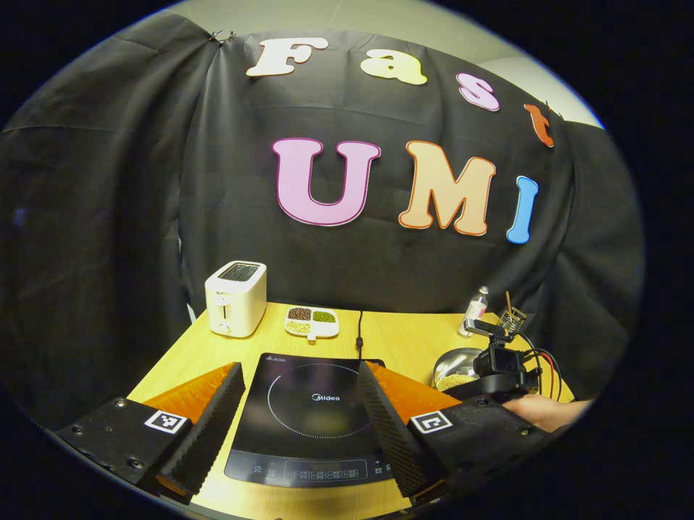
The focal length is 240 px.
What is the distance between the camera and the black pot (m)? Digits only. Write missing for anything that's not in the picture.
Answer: missing
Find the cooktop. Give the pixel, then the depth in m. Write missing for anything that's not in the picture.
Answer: (309, 426), 0.261 m
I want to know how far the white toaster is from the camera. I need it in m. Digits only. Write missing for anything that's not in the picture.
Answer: 0.473
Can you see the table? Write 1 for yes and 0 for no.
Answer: 1
